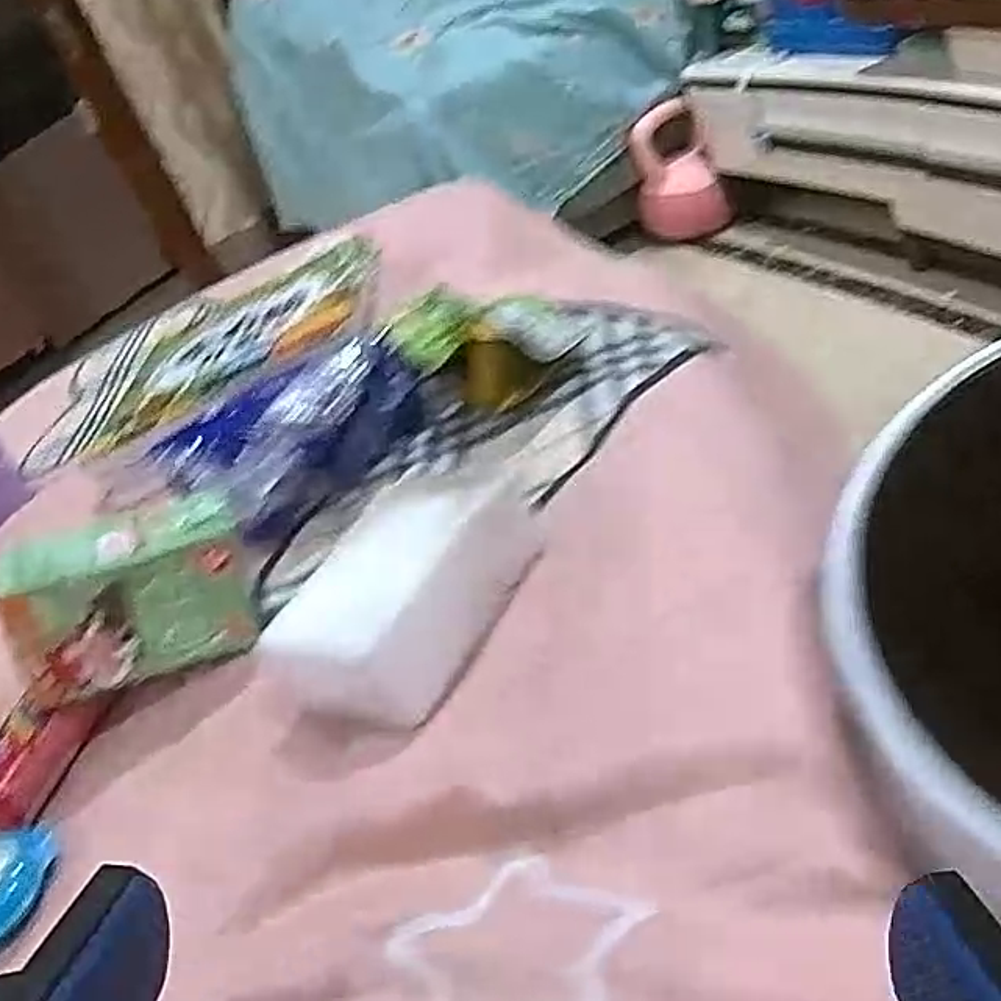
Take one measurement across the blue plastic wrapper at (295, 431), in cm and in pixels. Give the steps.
True span ≈ 5.5 cm
Endpoints: (253, 379), (344, 491)
Apparent span = sqrt((344 - 253)^2 + (491 - 379)^2) = 144 px
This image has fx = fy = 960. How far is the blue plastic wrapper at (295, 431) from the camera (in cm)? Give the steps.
Distance from the camera = focal length * true span / apparent span = 960 * 5.5 / 144 = 36.7 cm
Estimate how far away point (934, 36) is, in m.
1.09
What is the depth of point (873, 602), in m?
0.20
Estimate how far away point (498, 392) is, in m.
0.35
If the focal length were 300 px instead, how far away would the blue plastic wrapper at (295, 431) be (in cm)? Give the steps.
Distance from the camera = focal length * true span / apparent span = 300 * 5.5 / 144 = 11.5 cm
